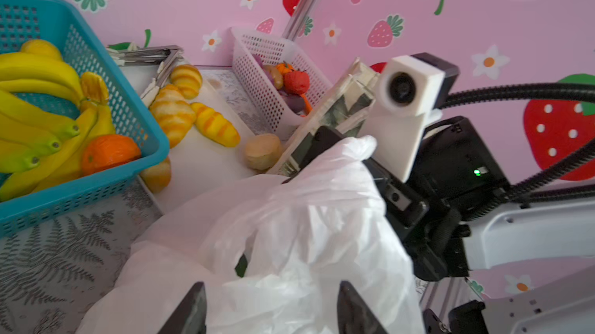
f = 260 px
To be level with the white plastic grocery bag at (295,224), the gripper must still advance 3.9 cm.
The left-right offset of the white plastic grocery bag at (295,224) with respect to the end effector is 1.2 cm right.
